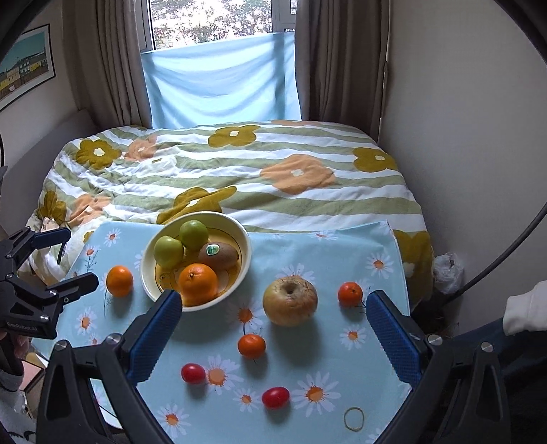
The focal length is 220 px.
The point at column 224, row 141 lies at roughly 1043 mm from the camera.
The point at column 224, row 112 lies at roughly 1413 mm from the camera.
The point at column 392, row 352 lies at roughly 73 mm from the camera.
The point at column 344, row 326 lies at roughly 282 mm from the camera.
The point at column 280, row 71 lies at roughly 1224 mm from the camera.
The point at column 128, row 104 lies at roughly 1168 mm from the camera.
